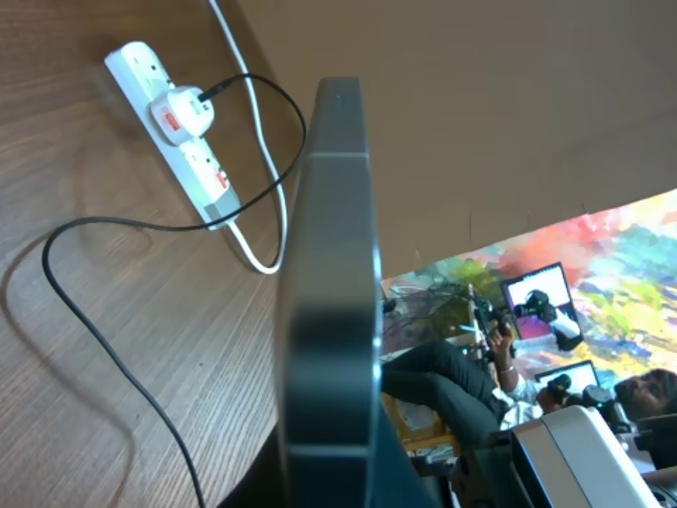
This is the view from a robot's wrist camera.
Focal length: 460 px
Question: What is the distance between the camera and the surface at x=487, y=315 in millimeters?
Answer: roughly 2374 mm

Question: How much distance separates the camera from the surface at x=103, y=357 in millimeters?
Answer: roughly 347 mm

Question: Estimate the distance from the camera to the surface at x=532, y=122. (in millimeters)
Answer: roughly 805 mm

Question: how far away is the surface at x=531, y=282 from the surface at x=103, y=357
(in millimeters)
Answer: roughly 2428 mm

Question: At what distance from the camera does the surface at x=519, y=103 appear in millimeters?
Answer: roughly 794 mm

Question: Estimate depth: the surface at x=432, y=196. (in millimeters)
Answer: roughly 906 mm

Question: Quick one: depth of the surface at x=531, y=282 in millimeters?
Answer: roughly 2449 mm

